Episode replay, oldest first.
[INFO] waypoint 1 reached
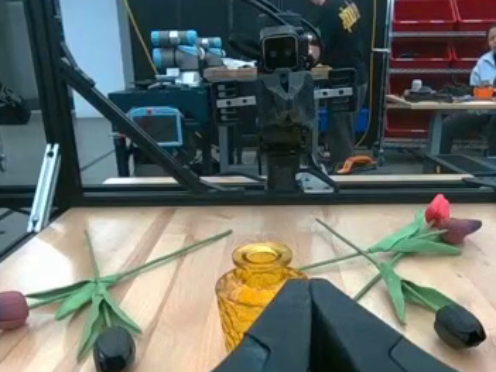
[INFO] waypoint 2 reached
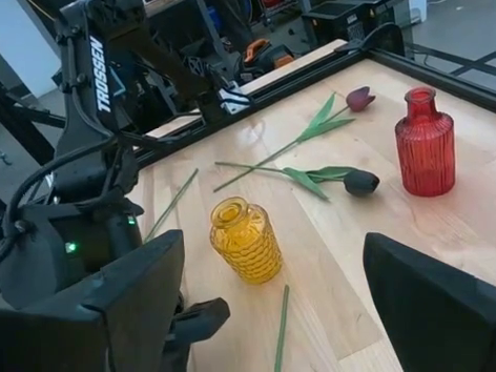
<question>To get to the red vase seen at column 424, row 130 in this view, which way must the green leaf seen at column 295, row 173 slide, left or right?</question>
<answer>Right</answer>
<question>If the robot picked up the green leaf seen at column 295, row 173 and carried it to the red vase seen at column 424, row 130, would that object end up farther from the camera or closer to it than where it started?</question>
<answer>Closer</answer>
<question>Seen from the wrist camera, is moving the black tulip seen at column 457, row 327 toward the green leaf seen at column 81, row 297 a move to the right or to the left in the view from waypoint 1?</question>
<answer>Left</answer>
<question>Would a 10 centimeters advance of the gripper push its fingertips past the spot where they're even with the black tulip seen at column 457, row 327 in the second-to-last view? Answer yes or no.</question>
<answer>No</answer>
